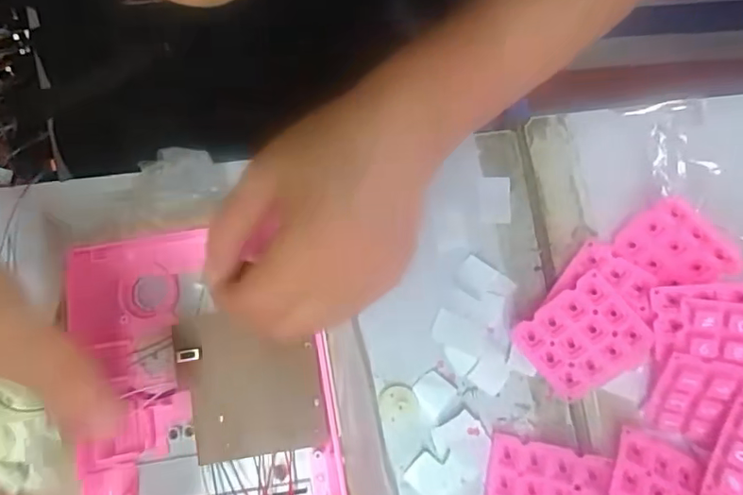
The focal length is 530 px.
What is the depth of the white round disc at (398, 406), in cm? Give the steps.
Edge pixels: (378, 404), (418, 404)
Real span ≈ 2.3 cm
Span in pixels = 418 − 378 = 40 px
Distance from the camera = focal length × real span ÷ span in pixels = 530 × 2.3 ÷ 40 = 30.5 cm
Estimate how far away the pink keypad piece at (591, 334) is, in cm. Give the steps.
Edge pixels: (540, 377), (631, 303)
Real span ≈ 6.4 cm
Span in pixels = √((631 − 540)² + (377 − 303)²) = 117 px
Distance from the camera = focal length × real span ÷ span in pixels = 530 × 6.4 ÷ 117 = 29.0 cm
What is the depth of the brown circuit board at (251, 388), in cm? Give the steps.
Edge pixels: (213, 310), (234, 461)
Real span ≈ 7.9 cm
Span in pixels = √((234 − 213)² + (461 − 310)²) = 152 px
Distance from the camera = focal length × real span ÷ span in pixels = 530 × 7.9 ÷ 152 = 27.5 cm
